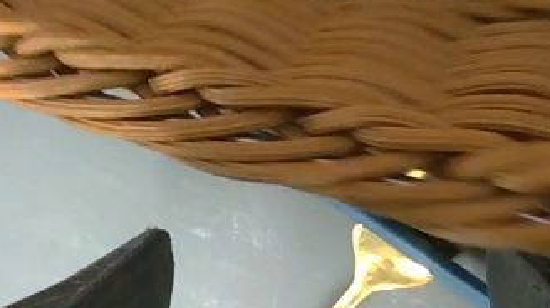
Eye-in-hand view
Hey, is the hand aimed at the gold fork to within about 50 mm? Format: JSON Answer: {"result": true}
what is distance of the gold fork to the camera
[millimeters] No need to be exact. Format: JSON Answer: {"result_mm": 171}
